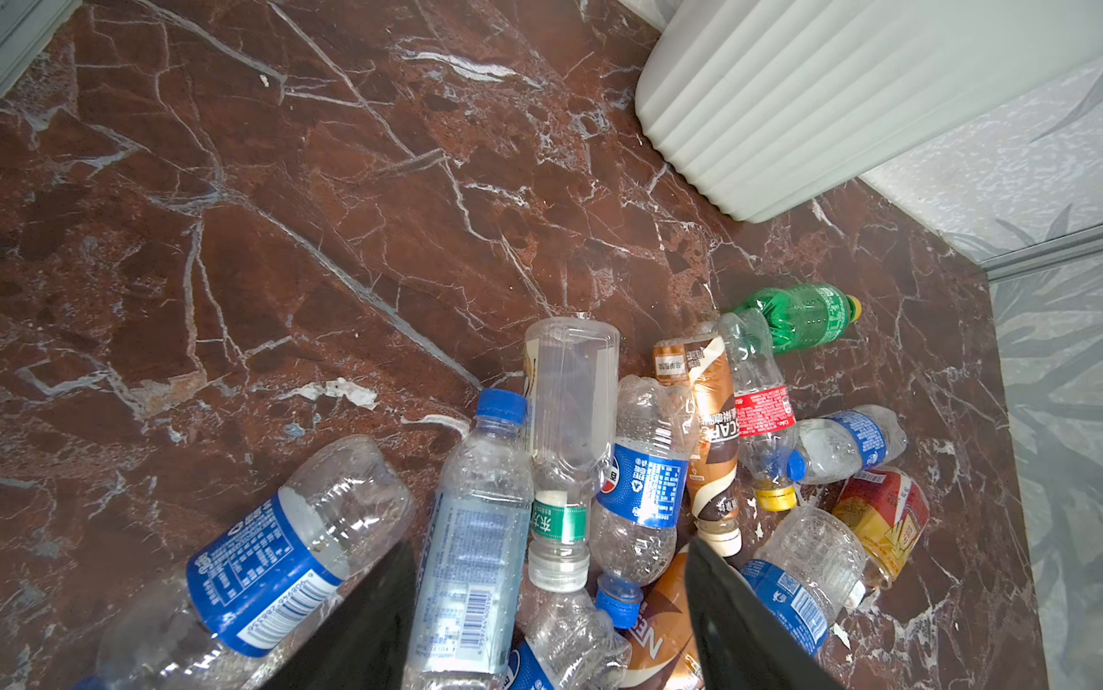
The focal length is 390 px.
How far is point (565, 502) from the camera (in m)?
0.248
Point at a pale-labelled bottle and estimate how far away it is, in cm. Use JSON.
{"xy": [472, 556], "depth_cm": 21.1}
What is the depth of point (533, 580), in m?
0.251
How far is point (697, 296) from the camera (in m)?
0.391
